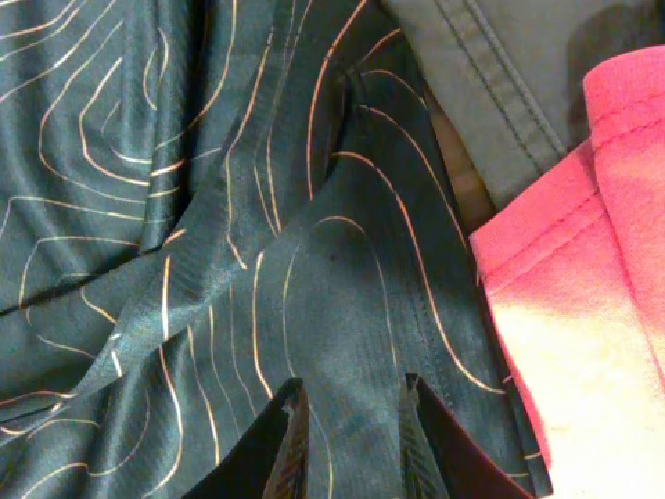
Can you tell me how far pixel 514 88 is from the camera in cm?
12.4

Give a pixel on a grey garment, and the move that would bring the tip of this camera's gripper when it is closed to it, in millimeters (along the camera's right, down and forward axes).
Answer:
(493,69), offset (42, -85, 30)

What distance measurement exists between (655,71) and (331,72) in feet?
0.269

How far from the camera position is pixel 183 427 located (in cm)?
16.1

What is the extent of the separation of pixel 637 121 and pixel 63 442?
21.0 cm

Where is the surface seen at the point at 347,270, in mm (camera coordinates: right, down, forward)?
(5, 7, 139)

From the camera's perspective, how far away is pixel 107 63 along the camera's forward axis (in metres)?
0.149

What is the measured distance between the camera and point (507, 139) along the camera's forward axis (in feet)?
0.417

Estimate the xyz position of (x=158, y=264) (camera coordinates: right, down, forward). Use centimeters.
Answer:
(-5.6, 0.5, 14.6)

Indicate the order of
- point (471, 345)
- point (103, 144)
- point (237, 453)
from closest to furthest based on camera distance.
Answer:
point (237, 453) < point (471, 345) < point (103, 144)

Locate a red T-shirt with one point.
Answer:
(661,277)

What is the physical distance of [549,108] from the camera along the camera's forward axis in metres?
0.123

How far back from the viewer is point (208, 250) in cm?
14.3

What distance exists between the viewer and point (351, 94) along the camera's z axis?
13.4 centimetres

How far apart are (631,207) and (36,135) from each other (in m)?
0.185

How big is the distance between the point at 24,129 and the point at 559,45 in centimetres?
17.3

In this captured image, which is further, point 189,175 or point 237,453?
point 189,175

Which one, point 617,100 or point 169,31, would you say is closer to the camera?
point 617,100

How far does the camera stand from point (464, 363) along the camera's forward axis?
5.23 inches
